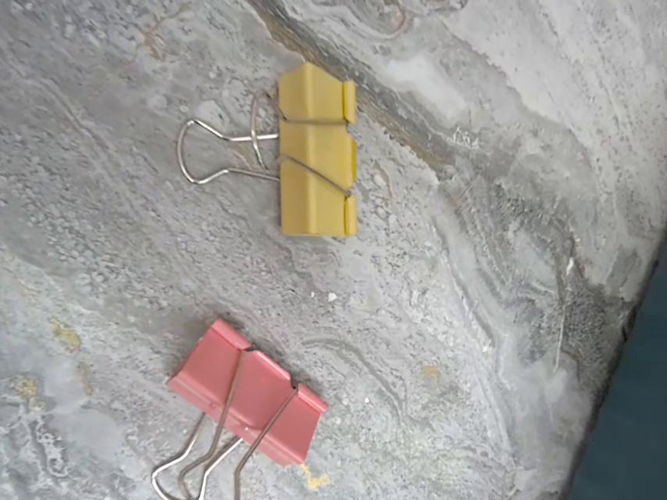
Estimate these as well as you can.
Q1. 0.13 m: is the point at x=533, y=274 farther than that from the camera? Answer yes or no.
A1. Yes

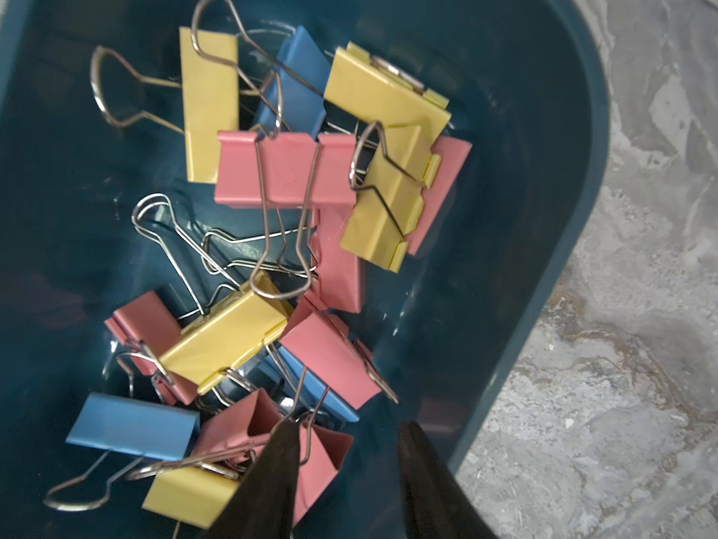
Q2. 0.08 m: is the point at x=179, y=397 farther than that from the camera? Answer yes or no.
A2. Yes

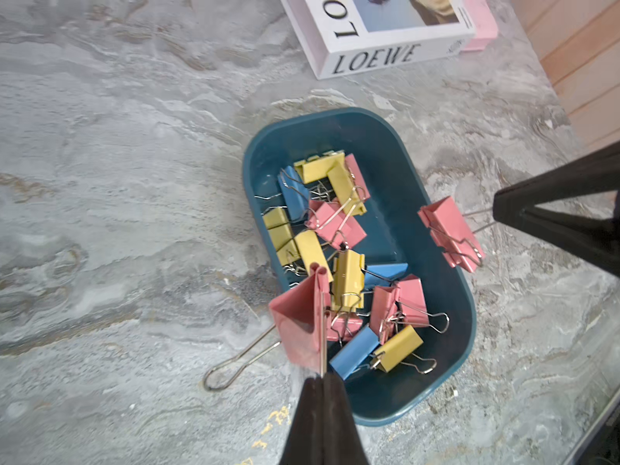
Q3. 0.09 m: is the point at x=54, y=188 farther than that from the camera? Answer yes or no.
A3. Yes

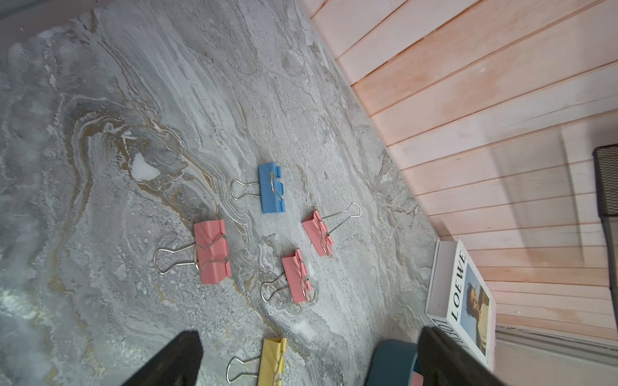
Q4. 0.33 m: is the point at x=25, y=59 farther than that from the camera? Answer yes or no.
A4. No

